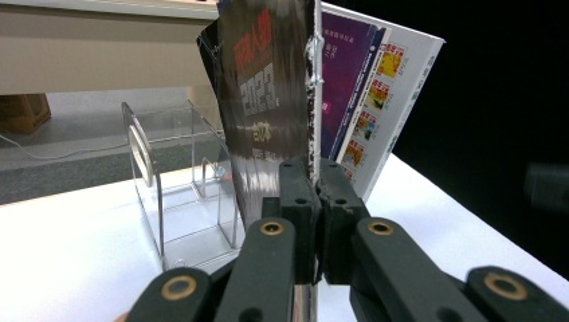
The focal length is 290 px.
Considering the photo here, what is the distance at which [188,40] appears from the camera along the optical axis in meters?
1.420

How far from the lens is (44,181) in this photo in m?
1.260

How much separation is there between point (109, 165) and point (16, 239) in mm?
1235

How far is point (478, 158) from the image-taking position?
1011 millimetres

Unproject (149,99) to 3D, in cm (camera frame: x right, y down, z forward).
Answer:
(-96.6, -44.1, 208.3)

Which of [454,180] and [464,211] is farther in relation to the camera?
[454,180]

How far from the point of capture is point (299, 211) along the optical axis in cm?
7.8

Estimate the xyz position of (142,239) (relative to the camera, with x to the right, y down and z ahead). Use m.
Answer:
(-0.171, 0.095, 0.351)

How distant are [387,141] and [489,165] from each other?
89.8 cm

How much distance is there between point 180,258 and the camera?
33.3 centimetres

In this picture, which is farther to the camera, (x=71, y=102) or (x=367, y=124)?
(x=71, y=102)

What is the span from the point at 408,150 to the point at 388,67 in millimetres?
1036

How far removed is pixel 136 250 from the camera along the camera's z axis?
338 millimetres

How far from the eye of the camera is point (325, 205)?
0.084 meters

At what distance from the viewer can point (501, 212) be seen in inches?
38.51

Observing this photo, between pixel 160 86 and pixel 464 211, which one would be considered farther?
pixel 160 86

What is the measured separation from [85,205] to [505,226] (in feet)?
3.886

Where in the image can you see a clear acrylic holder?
(175, 181)
